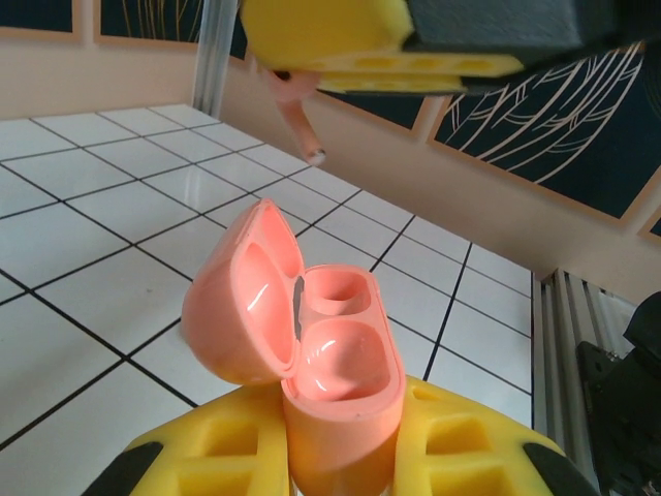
The photo places the coral-pink rounded plastic charging case at x=336, y=413 at a depth of 6.4cm.
In camera coordinates, the earbud at x=300, y=119 has a depth of 10.7cm.
The point at x=64, y=61 lies at roughly 55.6cm from the camera.
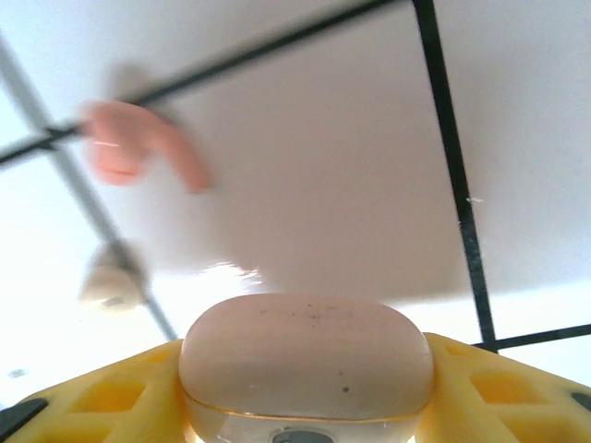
The photo places the blurred earbud at x=139, y=152 at a depth of 8.6cm.
In camera coordinates, the point at x=419, y=184 has a depth of 9.2cm.
The point at x=40, y=356 lies at roughly 13.9cm from the camera.
